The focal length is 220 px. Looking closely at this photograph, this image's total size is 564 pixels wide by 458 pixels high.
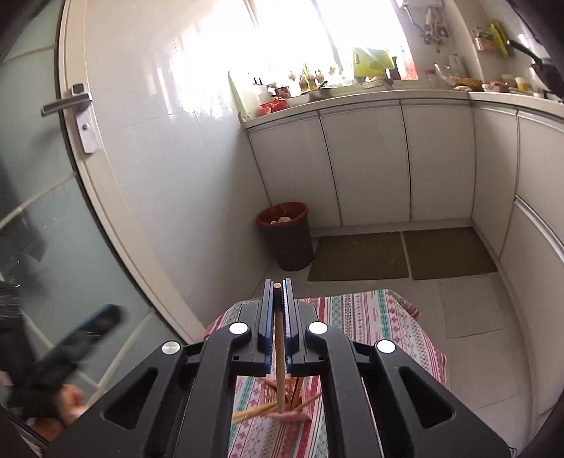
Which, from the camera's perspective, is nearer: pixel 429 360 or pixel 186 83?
pixel 429 360

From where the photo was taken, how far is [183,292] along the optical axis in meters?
0.65

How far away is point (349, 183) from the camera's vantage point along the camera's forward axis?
1.03 metres

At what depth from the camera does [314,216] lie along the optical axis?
120.7 cm

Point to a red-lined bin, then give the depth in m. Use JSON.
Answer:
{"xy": [286, 236], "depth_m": 1.005}

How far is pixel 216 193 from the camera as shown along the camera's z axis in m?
0.84

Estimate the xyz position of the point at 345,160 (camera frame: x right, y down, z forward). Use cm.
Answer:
(32.3, -35.1, 96.9)

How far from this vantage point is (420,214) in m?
0.97

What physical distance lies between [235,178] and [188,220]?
353mm

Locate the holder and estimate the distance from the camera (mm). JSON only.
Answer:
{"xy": [289, 416], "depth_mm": 251}

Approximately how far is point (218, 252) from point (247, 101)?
80.5 cm

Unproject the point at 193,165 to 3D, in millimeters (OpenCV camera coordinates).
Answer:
(-309, -249, 722)

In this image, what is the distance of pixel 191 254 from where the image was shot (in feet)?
2.30

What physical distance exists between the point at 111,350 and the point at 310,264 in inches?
37.96

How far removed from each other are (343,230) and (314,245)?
0.612 feet

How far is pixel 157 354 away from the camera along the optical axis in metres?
0.06

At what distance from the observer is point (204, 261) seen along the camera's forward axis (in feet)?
2.50

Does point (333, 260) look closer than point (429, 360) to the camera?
No

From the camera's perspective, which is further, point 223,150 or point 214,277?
point 223,150
